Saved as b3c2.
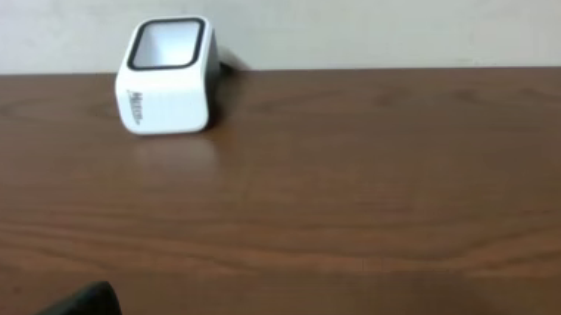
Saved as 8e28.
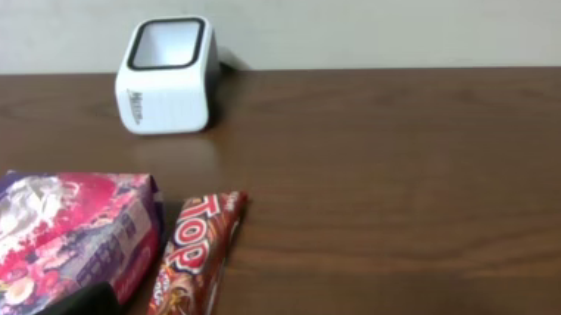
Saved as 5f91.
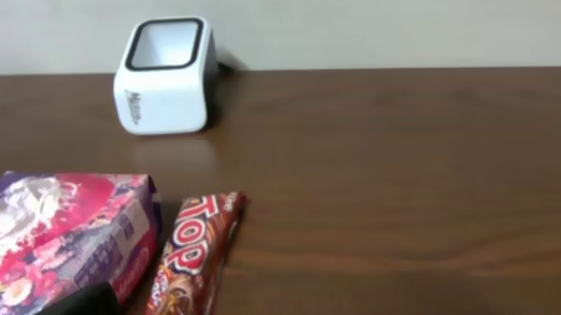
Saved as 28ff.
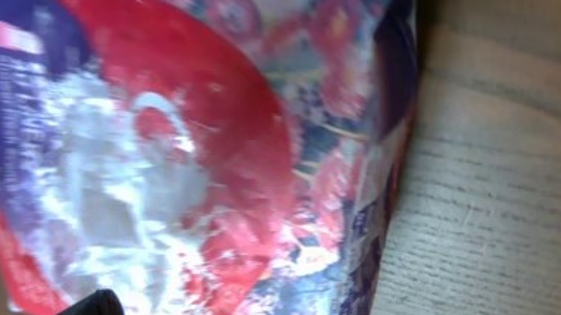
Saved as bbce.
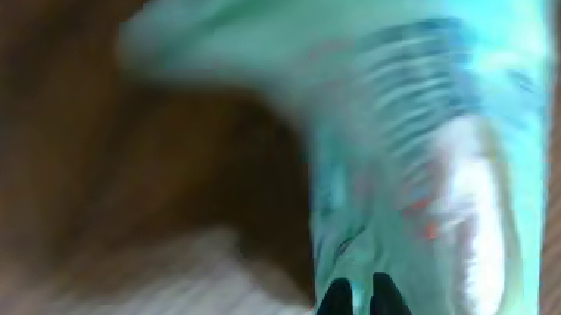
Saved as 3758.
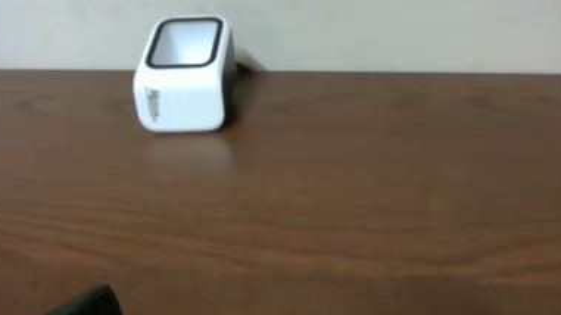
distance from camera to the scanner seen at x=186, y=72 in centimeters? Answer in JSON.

{"answer_cm": 47.7}

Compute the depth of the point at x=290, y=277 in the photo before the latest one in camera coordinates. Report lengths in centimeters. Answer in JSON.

{"answer_cm": 12.2}

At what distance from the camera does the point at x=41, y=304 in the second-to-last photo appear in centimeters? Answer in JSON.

{"answer_cm": 11.4}

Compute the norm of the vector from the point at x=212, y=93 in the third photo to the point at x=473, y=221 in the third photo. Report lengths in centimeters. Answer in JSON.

{"answer_cm": 30.8}

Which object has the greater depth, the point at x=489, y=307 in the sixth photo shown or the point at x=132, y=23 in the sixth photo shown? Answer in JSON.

{"answer": "point at x=132, y=23 in the sixth photo shown"}

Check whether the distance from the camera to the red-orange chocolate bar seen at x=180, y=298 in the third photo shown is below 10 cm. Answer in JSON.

{"answer": false}

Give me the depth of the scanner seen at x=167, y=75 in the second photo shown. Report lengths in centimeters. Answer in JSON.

{"answer_cm": 47.3}

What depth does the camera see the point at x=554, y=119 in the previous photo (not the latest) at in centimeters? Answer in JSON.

{"answer_cm": 12.8}

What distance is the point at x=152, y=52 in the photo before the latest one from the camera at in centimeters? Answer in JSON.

{"answer_cm": 11.0}

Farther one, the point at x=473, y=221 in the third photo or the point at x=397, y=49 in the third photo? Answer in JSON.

{"answer": "point at x=397, y=49 in the third photo"}

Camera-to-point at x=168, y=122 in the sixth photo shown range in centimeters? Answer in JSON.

{"answer_cm": 50.0}

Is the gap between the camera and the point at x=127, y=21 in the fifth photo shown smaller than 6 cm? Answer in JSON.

{"answer": false}

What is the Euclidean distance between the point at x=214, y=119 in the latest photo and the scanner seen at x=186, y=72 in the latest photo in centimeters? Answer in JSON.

{"answer_cm": 5.3}

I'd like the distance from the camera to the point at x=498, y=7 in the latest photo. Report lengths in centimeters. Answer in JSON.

{"answer_cm": 51.9}

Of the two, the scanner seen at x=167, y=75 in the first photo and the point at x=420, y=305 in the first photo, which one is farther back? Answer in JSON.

{"answer": "scanner seen at x=167, y=75 in the first photo"}

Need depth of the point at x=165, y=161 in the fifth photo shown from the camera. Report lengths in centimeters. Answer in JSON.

{"answer_cm": 11.4}

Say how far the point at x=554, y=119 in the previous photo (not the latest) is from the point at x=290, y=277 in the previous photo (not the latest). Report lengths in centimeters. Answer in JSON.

{"answer_cm": 8.7}

